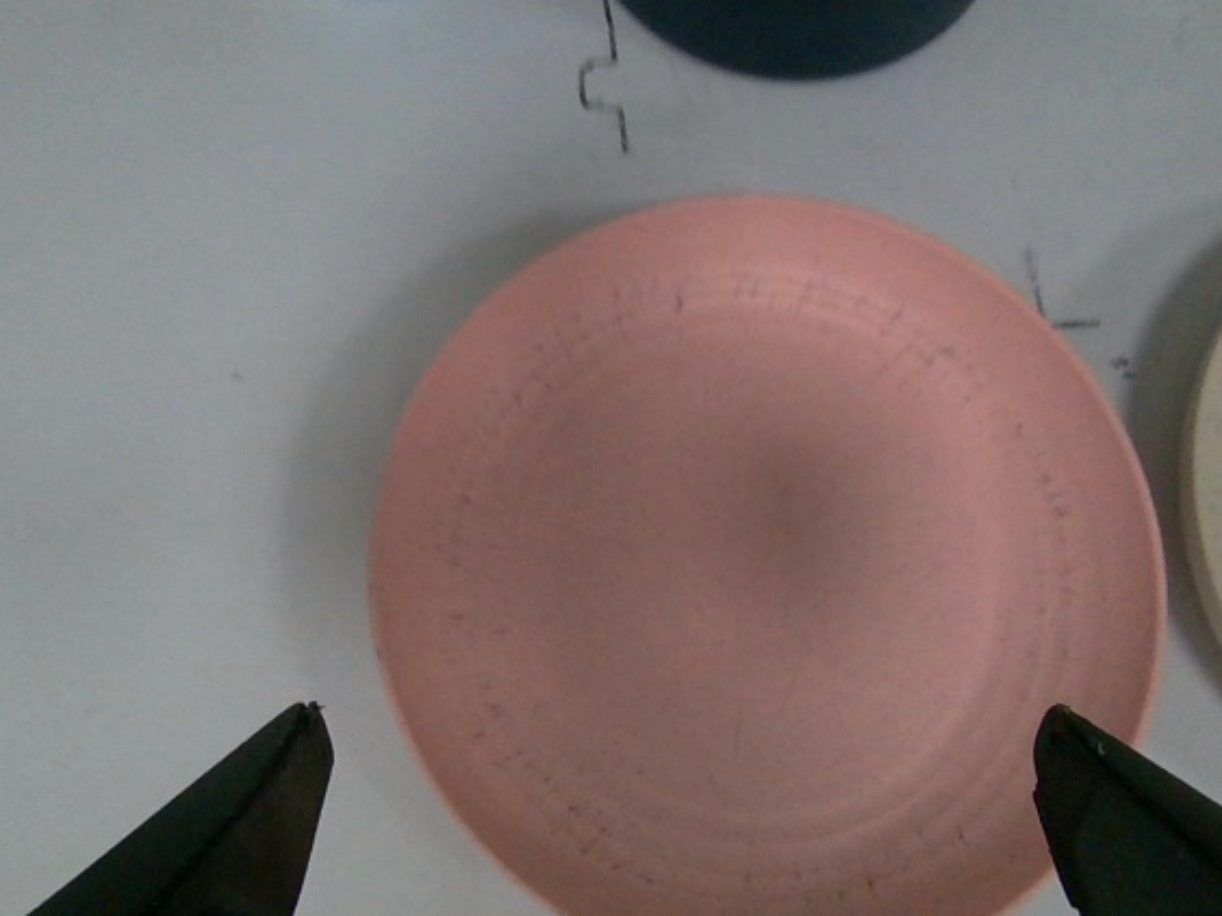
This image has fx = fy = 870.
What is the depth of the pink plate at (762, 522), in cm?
25.7
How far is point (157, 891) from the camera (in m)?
0.069
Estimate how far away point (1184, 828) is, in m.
0.078
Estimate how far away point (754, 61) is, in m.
0.307
